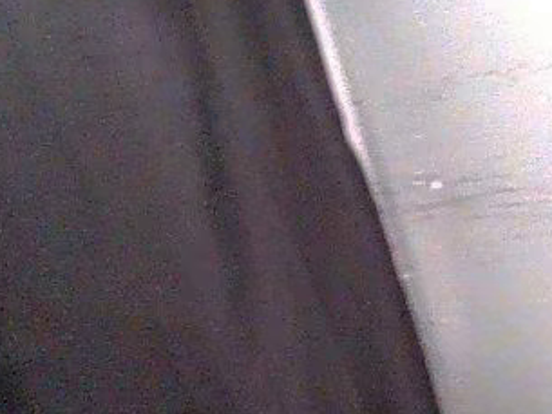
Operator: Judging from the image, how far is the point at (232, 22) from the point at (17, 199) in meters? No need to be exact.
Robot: 0.31 m.
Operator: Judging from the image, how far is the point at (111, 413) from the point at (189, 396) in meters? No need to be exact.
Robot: 0.10 m.
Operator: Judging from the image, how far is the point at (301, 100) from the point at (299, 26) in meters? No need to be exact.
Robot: 0.09 m.
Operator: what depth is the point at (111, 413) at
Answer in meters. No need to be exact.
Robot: 0.86 m.
